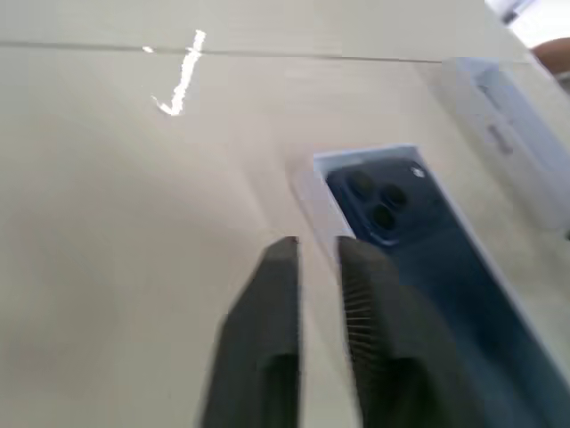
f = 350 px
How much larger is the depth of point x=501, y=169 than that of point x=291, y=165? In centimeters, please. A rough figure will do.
Approx. 12 centimeters

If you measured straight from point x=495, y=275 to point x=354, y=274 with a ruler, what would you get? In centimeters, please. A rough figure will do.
Approx. 17 centimeters

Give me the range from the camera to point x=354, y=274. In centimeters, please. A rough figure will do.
Approx. 8 centimeters

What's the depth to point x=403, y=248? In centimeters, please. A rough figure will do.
Approx. 17 centimeters

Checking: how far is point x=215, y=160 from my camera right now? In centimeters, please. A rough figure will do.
Approx. 17 centimeters

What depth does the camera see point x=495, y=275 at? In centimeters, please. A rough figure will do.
Approx. 21 centimeters

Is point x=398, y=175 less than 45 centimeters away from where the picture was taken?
Yes

